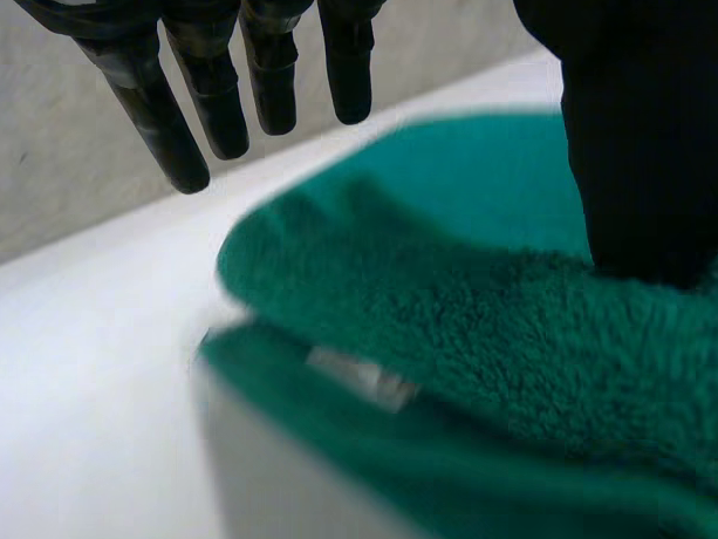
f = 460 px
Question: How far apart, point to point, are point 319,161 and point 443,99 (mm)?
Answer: 230 mm

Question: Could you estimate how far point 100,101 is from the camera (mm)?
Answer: 529 mm

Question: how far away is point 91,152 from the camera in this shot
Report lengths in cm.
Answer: 54.1 cm

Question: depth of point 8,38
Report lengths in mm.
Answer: 479 mm

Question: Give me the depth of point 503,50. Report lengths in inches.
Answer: 29.1 in

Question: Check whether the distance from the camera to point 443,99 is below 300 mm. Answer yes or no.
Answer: no

